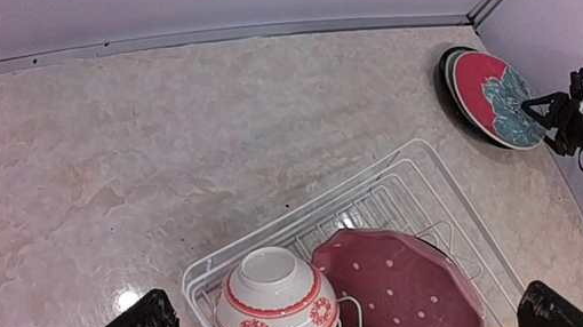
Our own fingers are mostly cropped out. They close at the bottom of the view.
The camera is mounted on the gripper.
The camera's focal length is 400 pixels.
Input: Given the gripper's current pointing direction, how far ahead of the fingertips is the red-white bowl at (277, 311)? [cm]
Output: ~12.7 cm
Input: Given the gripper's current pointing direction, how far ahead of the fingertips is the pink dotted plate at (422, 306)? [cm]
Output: ~13.6 cm
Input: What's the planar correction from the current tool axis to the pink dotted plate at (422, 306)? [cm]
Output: right 6.6 cm; down 18.5 cm
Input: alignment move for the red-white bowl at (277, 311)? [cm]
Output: left 5.0 cm; down 17.7 cm
